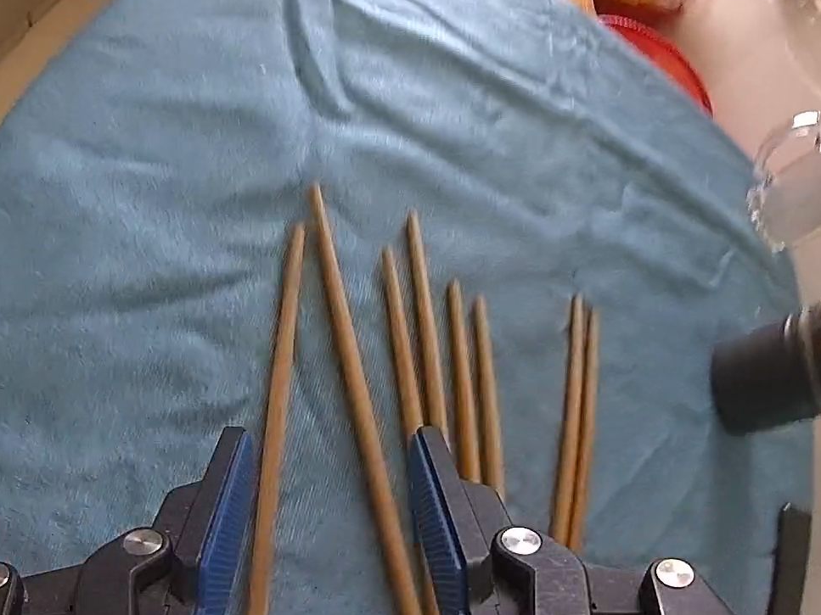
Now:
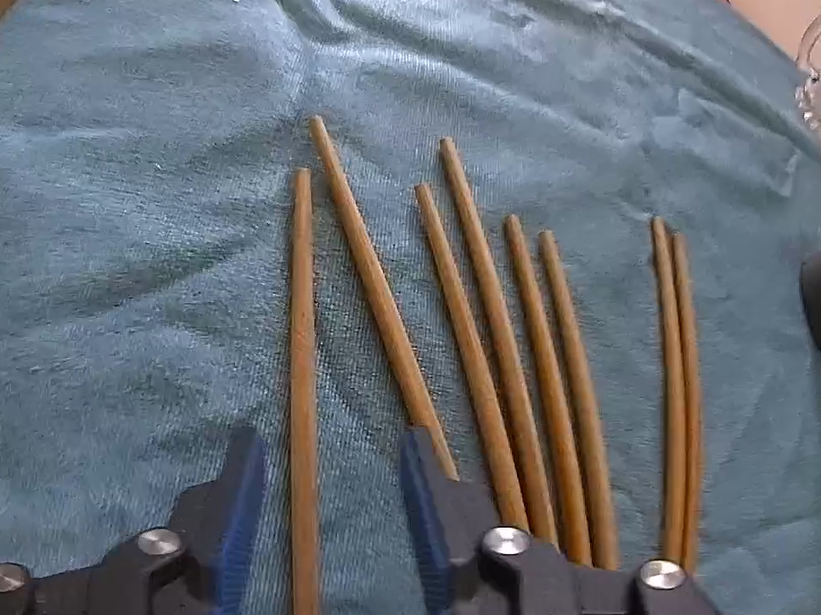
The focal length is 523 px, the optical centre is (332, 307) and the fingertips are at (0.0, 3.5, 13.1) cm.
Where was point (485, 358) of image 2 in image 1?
[417, 389]
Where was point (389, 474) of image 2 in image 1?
[334, 462]
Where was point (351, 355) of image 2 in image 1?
[317, 371]
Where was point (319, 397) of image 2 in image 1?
[290, 397]
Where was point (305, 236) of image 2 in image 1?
[295, 276]
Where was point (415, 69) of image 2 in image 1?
[398, 152]
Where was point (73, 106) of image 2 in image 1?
[121, 138]
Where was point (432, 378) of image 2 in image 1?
[375, 399]
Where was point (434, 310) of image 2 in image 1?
[383, 347]
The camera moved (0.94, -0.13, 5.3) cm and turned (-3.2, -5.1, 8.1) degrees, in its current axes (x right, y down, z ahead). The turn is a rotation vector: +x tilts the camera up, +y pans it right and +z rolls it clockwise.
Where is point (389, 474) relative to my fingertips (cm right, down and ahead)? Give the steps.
Same point in image 1: (334, 462)
Lens distortion: small
With the camera's turn undone = (334, 462) rotated by (3.2, 5.1, -8.1) degrees = (400, 427)
Disparity in y = 427 - 474 = -47 px
Pixels from centre = 427 - 307 = 120 px
Depth = (focal length * move down - pixels from centre * move ahead) / disparity = (523 * (-0.13) - 120 * 5.3) / (-47) = (-67.99 - 636) / (-47) = -703.99 / (-47) = 15.0 cm
Right of the camera: about 1.7 cm
Down from the camera: about 5.0 cm
Offset = (right, down, depth) - fingertips = (1.7, 5.0, 15.0) - (0.0, 3.5, 13.1) = (1.7, 1.5, 1.9) cm
Would the fingertips close on that exact spot? no
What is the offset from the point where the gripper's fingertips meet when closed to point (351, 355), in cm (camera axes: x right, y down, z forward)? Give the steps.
Same point in image 1: (317, 371)
Lens distortion: small
With the camera's turn undone = (317, 371) rotated by (3.2, 5.1, -8.1) degrees = (370, 340)
Disparity in x = 370 - 351 = 19 px
Pixels from centre = 370 - 332 = 38 px
Depth = (focal length * move right - pixels from centre * move ahead) / disparity = (523 * 0.94 - 38 * 5.3) / 19 = (491.62 - 201.4) / 19 = 290.22 / 19 = 15.3 cm
Right of the camera = (x - centre x) * depth / focal length = (351 - 332) * 15.3 / 523 = 0.6 cm
Down from the camera = (y - centre y) * depth / focal length = (355 - 307) * 15.3 / 523 = 1.4 cm
Offset = (right, down, depth) - fingertips = (0.6, 1.4, 15.3) - (0.0, 3.5, 13.1) = (0.6, -2.1, 2.2) cm
Would the fingertips close on that exact spot? no
